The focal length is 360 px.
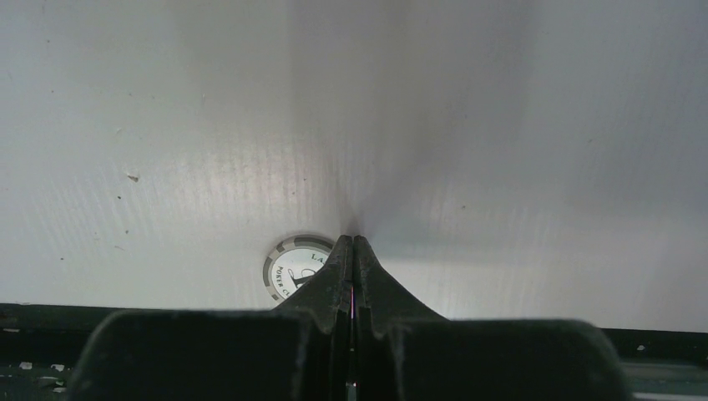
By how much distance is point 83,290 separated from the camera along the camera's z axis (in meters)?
0.17

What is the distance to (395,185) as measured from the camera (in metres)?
0.14

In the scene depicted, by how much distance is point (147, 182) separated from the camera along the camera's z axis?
0.15 m

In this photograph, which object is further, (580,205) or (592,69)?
(580,205)

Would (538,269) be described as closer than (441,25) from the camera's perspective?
No

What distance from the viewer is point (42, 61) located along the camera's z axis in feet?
0.42

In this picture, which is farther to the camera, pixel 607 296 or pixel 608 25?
pixel 607 296

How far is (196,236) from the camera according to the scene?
6.13 inches

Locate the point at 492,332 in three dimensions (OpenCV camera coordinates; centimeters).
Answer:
(1.2, 1.2, 3.2)

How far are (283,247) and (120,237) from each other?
0.07 m

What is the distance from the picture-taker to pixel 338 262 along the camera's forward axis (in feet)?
0.35

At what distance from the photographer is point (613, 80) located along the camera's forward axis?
0.12 meters

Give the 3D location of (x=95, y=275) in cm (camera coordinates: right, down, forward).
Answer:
(-12.3, 3.5, 16.8)

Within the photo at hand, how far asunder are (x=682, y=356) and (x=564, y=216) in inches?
4.63

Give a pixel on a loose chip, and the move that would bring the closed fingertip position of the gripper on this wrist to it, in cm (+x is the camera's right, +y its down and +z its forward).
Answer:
(294, 266), offset (-2.6, 1.1, 0.6)

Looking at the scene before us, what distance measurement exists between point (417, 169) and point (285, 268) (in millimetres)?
71

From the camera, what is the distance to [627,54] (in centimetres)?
11.7

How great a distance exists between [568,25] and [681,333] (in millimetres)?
162
